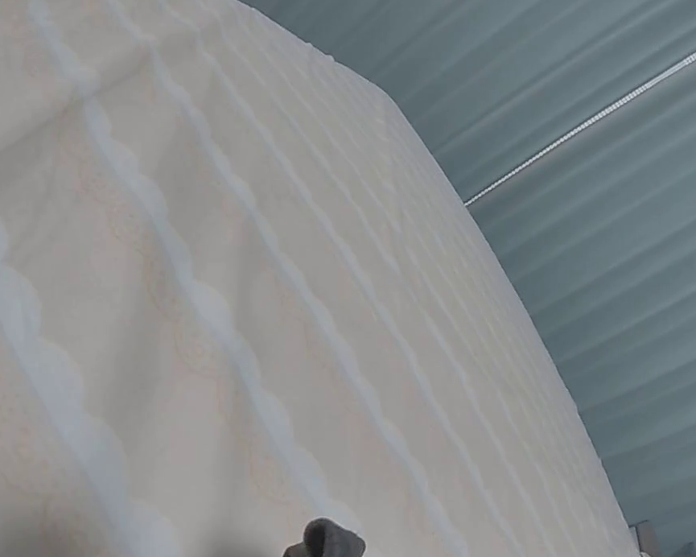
Checking: how far is the spot at pixel x=457, y=239 from my camera right now (inches)? Leave out the unit. 27.9
Compute the norm of the vector from the spot at pixel x=457, y=239 to the spot at pixel x=590, y=286. Answer in inches. Leave out the unit. 29.8
In three-dimensional space, how far apart are the spot at pixel x=446, y=316 and the spot at pixel x=663, y=385 (inches)? Leave out the unit. 46.5
Is it the case that the spot at pixel x=663, y=385 is closer to the camera than the spot at pixel x=387, y=407? No
Between the spot at pixel x=387, y=407 and the spot at pixel x=425, y=121, how far is it (inches)? Leave out the unit. 50.5
